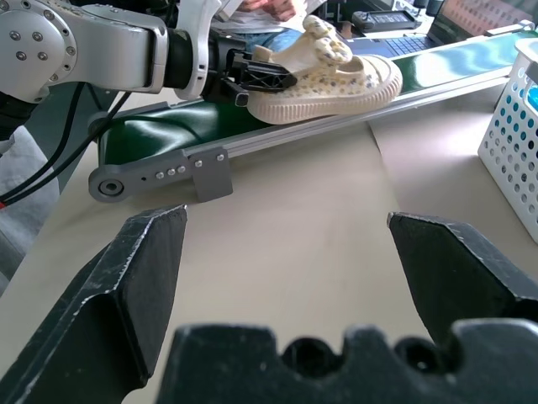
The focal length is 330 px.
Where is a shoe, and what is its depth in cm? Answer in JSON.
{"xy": [339, 83], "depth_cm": 31.0}
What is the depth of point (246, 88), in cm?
28.2
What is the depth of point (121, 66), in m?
0.235
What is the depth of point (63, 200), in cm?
35.3
